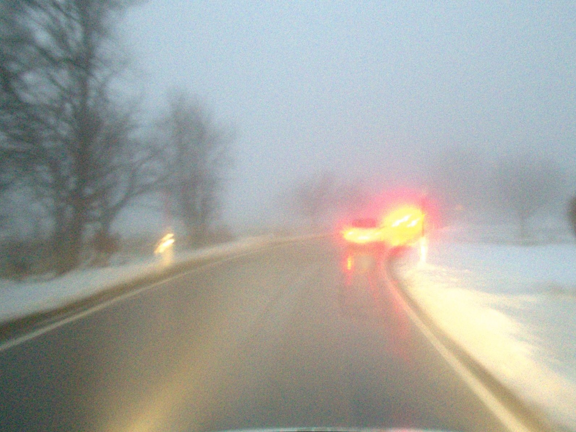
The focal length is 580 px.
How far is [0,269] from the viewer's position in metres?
15.8

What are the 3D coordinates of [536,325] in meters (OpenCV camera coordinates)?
(3.15, 1.33, 7.26)

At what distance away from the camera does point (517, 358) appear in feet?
20.0

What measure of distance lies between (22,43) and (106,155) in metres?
11.4

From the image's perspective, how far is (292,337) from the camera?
722cm

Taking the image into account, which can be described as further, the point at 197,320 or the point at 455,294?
the point at 455,294

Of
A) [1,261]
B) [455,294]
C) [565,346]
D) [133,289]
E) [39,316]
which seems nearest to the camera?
[565,346]

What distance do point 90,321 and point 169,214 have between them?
8028 mm

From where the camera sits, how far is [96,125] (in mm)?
15949

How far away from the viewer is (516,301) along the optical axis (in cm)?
938

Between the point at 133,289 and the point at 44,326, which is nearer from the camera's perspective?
the point at 44,326

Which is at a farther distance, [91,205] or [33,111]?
[91,205]

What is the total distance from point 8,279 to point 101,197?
3.17 meters

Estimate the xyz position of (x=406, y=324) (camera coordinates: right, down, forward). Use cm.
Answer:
(170, 147, 824)

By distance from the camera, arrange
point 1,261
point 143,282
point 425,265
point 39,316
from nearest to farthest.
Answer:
1. point 39,316
2. point 143,282
3. point 425,265
4. point 1,261

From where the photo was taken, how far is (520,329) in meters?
7.03

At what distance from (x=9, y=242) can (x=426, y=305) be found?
1329 centimetres

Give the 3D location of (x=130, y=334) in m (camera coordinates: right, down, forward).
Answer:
(-1.95, 1.40, 7.31)

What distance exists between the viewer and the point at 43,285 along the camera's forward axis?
537 inches

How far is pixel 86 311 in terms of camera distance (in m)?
9.03

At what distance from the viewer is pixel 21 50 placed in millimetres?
8420

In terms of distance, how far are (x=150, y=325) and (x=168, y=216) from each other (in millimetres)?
8408

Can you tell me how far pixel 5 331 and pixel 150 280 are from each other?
5.41 meters
